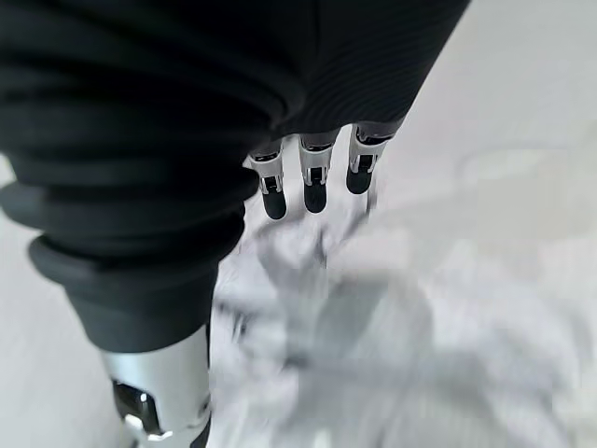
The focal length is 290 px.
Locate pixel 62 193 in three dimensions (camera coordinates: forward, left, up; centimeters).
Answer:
(4.7, 3.5, 0.7)

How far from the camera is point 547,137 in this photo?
0.906ft

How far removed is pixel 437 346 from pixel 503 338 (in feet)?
0.14

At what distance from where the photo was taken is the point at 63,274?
54 mm

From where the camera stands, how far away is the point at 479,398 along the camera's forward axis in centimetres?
20.1

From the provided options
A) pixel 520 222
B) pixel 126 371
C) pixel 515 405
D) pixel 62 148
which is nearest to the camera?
pixel 62 148

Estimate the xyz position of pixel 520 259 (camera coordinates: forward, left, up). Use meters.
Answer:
(0.234, -0.187, -0.016)

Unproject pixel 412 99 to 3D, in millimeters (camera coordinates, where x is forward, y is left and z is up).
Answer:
(90, -39, 43)

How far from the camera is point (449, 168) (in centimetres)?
29.7

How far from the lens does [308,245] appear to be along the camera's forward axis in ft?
1.01

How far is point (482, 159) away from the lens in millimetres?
289

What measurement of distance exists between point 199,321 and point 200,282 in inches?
0.53

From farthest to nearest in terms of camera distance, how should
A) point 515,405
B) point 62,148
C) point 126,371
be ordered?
point 515,405, point 126,371, point 62,148

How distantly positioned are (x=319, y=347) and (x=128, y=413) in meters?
0.20

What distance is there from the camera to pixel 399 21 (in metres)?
0.06

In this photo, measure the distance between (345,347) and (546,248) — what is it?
17.6 cm

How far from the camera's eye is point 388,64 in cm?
6.8

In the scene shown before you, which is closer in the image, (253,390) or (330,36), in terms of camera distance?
(330,36)

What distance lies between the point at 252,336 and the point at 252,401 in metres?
0.05

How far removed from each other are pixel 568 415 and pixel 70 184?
0.942 feet

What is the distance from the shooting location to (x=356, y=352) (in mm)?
243

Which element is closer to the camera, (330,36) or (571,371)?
(330,36)

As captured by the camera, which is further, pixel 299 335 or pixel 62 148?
pixel 299 335
